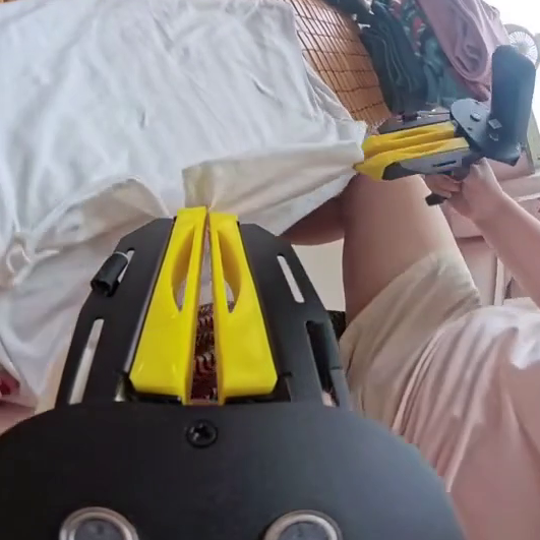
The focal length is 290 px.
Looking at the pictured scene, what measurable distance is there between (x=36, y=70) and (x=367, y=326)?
49.5 cm

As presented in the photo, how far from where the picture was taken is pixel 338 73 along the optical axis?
0.47 meters

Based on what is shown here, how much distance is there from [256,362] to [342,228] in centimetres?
58.6

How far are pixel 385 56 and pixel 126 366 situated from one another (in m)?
0.83

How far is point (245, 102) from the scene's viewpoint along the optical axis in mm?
301

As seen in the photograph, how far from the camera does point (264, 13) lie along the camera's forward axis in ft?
1.09

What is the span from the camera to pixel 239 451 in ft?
0.17

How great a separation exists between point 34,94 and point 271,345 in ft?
0.84

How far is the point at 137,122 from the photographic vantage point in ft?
0.70

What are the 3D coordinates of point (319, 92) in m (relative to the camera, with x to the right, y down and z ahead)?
(0.093, -0.283, 0.409)

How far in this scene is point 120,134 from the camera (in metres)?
0.20

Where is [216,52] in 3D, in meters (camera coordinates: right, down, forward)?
(-0.056, -0.260, 0.274)

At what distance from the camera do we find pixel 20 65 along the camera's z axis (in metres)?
0.13

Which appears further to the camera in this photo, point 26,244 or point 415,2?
point 415,2

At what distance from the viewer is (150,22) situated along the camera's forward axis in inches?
8.46

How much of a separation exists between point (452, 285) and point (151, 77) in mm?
461

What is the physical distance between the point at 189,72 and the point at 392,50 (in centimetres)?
61.6

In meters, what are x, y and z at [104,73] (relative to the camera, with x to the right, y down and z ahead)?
(-0.147, -0.175, 0.188)

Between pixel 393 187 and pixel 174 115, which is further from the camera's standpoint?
pixel 393 187

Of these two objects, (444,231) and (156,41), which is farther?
(444,231)

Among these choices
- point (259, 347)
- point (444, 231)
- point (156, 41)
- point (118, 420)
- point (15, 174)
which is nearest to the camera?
point (118, 420)

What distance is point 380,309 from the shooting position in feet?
1.35

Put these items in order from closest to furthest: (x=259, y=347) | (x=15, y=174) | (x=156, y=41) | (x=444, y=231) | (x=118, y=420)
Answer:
(x=118, y=420), (x=259, y=347), (x=15, y=174), (x=156, y=41), (x=444, y=231)
